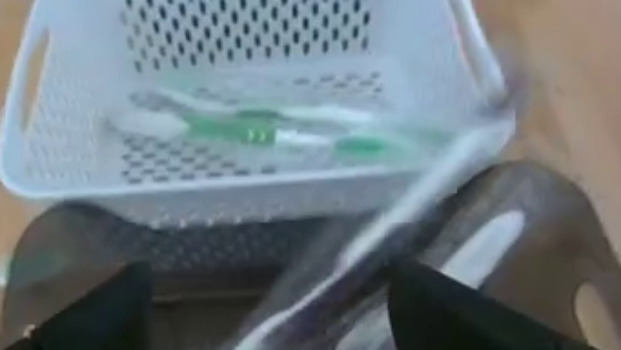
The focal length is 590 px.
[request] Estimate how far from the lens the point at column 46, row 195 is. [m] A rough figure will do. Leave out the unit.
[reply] 0.20
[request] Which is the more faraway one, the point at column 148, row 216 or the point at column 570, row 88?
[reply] point at column 570, row 88
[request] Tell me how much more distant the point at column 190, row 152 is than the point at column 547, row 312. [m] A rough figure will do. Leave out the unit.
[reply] 0.10
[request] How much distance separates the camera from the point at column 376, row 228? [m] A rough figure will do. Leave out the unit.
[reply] 0.21
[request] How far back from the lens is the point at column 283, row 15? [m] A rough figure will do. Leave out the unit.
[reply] 0.32
